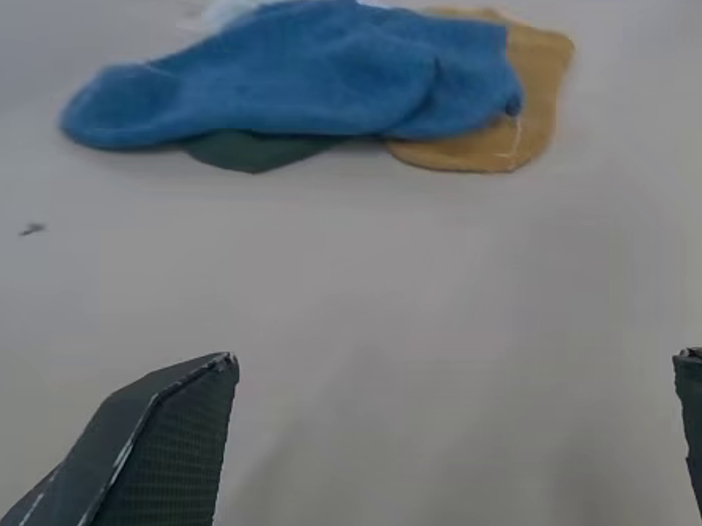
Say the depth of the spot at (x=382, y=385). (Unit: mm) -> 180 mm
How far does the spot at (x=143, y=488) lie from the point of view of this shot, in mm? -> 67 mm
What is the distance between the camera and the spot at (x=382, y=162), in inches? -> 11.0 in
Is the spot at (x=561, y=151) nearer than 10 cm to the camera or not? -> no
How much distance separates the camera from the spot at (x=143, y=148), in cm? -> 29.3 cm
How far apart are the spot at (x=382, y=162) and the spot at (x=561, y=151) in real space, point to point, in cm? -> 8.1 cm
